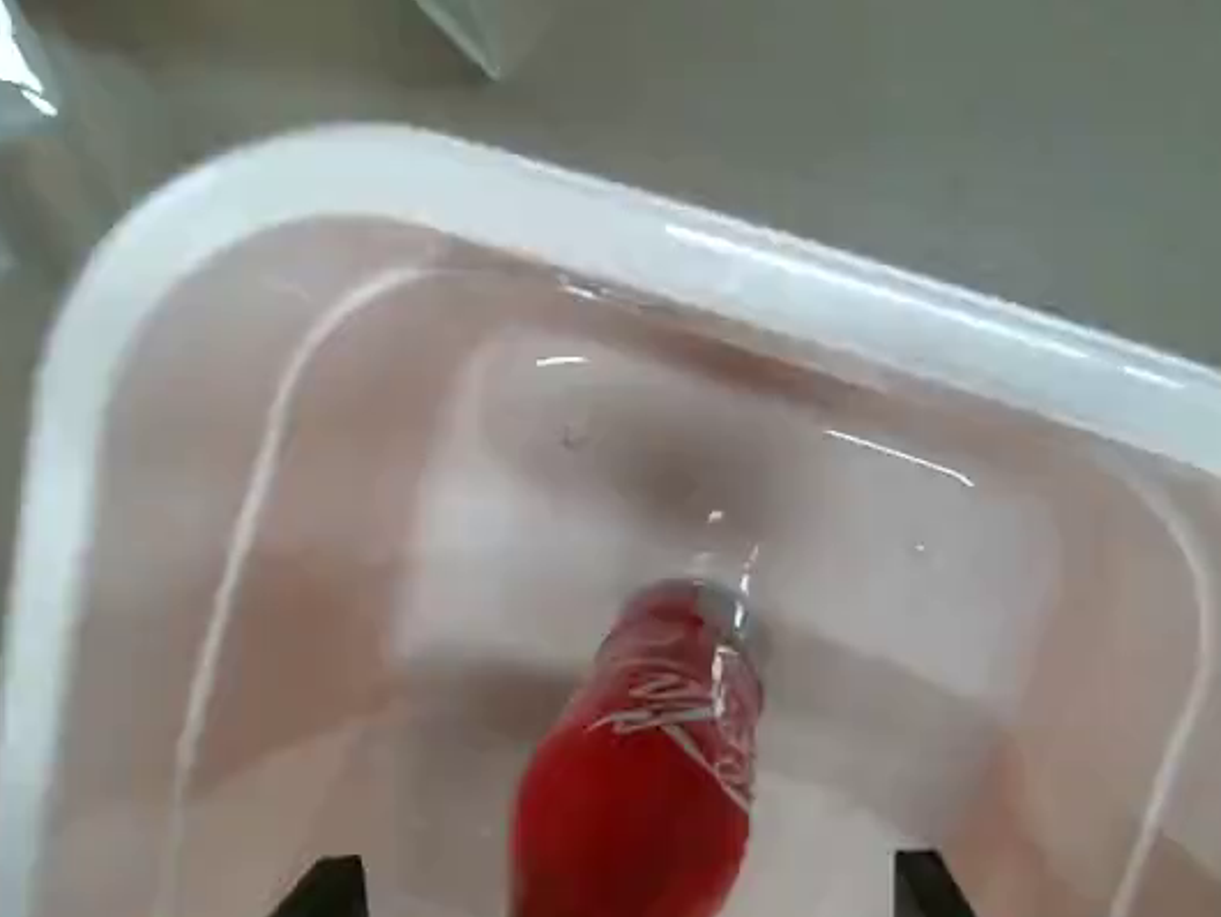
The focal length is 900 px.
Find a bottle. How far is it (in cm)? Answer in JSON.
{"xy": [630, 828], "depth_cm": 16.7}
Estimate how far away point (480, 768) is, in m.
0.319
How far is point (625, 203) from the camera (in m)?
0.135
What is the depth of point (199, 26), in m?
0.273
